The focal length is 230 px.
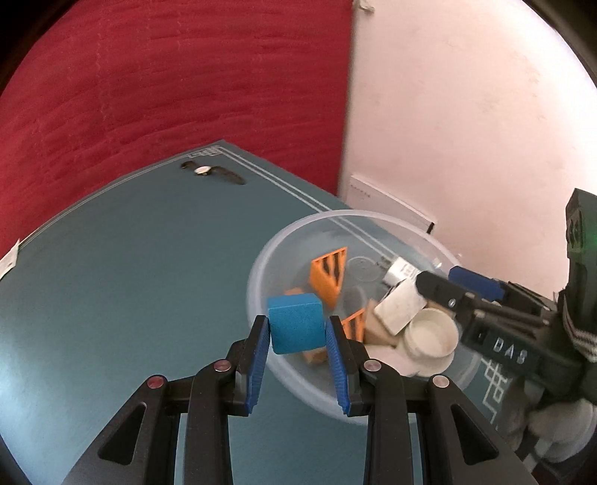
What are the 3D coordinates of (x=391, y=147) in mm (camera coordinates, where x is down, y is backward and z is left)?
(-409, -705, -330)

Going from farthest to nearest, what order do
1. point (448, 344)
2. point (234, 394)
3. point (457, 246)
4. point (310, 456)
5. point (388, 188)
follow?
point (388, 188)
point (457, 246)
point (448, 344)
point (310, 456)
point (234, 394)

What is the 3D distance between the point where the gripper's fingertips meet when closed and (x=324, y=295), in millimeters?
79

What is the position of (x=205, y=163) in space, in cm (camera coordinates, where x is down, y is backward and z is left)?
(-20.8, -42.8, 20.0)

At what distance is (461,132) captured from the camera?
476 millimetres

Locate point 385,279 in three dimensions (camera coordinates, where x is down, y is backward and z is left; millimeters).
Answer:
(19, -226, -88)

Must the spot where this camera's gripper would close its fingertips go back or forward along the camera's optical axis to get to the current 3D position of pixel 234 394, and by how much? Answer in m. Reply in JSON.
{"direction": "back", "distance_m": 0.062}

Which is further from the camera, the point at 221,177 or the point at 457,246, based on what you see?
the point at 457,246

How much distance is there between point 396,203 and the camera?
78.5cm

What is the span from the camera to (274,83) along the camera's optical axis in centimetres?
51.0

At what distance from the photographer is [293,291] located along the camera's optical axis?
7.30 inches

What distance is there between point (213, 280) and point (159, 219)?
6.27 inches

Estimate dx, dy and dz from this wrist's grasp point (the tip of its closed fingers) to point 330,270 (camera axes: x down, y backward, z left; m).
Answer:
(-0.028, -0.070, -0.027)

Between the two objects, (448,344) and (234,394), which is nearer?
(234,394)

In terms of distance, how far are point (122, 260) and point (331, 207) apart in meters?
0.300

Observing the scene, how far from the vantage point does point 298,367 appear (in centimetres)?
14.7

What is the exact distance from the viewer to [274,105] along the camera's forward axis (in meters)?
0.562

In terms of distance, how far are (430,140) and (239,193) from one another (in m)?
0.630

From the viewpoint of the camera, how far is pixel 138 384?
0.456 ft

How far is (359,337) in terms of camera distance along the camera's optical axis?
0.158 metres

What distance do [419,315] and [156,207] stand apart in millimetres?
386

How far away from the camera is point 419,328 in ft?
0.573

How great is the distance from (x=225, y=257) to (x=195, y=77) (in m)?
0.490

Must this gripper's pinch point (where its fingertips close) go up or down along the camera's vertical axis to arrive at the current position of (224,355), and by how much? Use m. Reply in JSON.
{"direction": "down", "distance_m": 0.042}

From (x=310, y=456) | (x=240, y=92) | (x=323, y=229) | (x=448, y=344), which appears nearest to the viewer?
(x=310, y=456)

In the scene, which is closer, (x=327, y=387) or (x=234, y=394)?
(x=234, y=394)

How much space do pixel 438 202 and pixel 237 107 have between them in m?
0.689
